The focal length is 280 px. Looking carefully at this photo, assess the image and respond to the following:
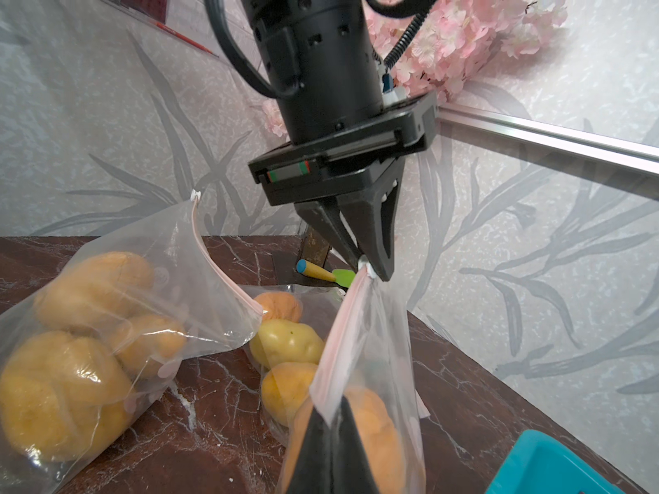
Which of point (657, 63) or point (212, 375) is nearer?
point (212, 375)

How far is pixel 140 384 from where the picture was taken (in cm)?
21.2

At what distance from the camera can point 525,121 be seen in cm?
46.6

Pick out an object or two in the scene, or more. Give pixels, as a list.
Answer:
- clear zipper bag [375, 333]

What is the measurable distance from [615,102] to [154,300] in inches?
25.56

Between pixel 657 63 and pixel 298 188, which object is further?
pixel 657 63

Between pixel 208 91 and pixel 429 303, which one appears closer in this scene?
pixel 208 91

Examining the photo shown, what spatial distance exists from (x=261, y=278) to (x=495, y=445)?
0.43 m

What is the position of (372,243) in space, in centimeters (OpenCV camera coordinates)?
(2.6, -0.2, 16.6)

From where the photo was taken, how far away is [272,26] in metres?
0.12

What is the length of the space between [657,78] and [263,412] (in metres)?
0.66

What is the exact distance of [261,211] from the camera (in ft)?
2.49

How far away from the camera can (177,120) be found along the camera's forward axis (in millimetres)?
541

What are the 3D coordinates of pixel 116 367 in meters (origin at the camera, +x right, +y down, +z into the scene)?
(-0.145, 0.077, 0.189)

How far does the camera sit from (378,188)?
0.14 m

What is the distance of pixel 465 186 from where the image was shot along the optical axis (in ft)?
1.86

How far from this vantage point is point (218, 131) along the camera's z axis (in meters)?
0.60

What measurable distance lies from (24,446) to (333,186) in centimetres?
25.6
